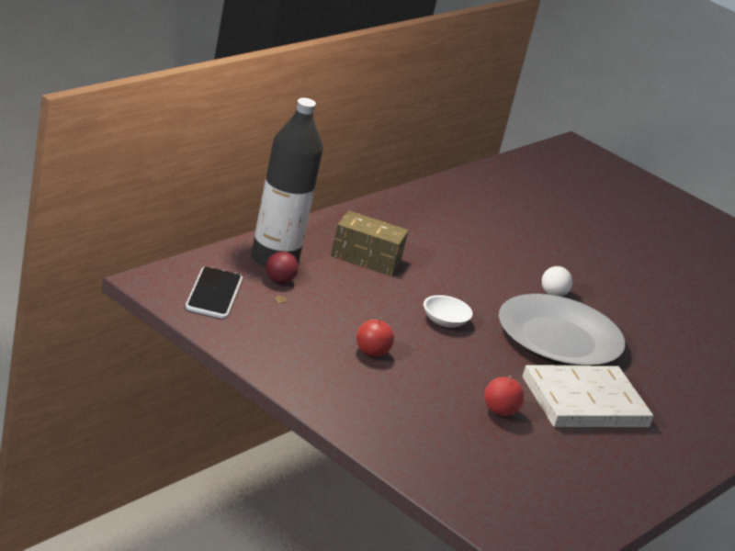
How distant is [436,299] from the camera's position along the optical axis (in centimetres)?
289.3

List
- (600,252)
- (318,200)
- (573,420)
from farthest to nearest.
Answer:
1. (318,200)
2. (600,252)
3. (573,420)

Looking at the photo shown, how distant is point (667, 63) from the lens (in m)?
6.55

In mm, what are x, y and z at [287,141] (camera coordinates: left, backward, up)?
(138, -2799, 230)

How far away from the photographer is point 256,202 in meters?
3.29

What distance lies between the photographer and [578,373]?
2.76m

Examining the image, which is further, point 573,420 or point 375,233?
point 375,233

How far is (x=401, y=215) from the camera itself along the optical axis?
3197 mm

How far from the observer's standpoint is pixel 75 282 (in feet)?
9.84

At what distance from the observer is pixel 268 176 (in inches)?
112.06

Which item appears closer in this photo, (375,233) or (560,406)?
(560,406)

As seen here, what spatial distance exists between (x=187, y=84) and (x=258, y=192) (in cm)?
37.8

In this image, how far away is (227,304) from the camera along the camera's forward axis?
2756 mm

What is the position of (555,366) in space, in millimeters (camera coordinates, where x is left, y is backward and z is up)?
(-319, -2766, -155)

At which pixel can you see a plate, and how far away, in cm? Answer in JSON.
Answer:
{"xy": [561, 329], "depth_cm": 292.6}

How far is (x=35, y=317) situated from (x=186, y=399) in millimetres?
555

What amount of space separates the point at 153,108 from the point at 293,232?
1.126 feet

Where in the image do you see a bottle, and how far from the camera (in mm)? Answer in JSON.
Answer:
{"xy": [288, 186], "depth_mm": 2827}

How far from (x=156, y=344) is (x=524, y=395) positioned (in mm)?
928
